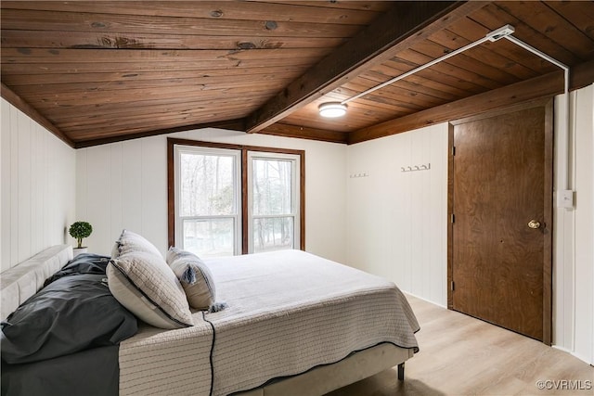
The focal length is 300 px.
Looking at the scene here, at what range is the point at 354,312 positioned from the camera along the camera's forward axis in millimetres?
1929

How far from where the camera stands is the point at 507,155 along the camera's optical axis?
115 inches

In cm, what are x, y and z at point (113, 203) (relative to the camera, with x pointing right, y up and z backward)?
(-207, -6, -333)

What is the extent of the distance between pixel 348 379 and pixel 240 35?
7.03ft

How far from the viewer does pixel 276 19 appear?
1483 mm

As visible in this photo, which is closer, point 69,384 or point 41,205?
point 69,384

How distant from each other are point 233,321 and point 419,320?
2.38 m

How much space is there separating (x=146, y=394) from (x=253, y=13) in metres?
1.81

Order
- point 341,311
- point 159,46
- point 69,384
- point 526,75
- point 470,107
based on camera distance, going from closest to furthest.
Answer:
point 69,384 < point 159,46 < point 341,311 < point 526,75 < point 470,107

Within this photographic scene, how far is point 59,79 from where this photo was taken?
5.24 ft

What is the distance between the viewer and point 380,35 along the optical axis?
5.55ft

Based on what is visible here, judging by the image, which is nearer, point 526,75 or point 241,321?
point 241,321

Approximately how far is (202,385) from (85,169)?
2827mm

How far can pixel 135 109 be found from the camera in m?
2.50

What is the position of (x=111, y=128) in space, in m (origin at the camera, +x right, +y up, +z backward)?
(-1.82, 0.68, -2.91)

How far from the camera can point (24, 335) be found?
1.17 m

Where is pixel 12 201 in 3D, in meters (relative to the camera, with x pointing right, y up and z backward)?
(-1.54, -0.02, -1.60)

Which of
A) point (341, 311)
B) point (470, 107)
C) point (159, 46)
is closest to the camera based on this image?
point (159, 46)

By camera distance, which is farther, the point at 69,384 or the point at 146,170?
the point at 146,170

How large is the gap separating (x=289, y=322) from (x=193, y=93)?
1902 millimetres

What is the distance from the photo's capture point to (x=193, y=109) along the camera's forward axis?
2.95m

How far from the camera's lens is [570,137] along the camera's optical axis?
2.49m

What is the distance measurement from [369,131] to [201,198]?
8.68 ft
